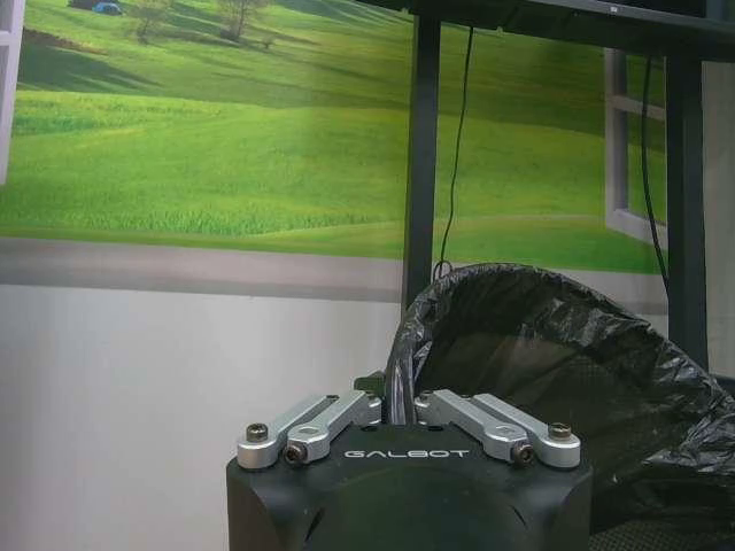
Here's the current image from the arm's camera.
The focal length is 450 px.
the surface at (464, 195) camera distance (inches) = 36.1
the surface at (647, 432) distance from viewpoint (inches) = 10.6
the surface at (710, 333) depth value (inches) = 35.5
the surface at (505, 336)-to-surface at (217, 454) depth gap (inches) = 21.0
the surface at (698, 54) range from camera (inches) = 31.5
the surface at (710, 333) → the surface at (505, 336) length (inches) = 33.9
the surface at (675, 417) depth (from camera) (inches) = 10.5
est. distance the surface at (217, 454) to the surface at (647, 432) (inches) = 29.4
